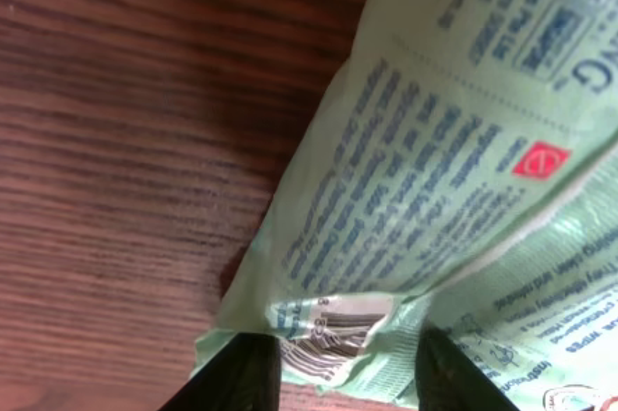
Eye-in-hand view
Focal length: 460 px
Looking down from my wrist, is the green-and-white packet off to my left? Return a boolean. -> false
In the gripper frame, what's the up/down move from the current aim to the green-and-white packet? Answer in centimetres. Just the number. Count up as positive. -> 4.4
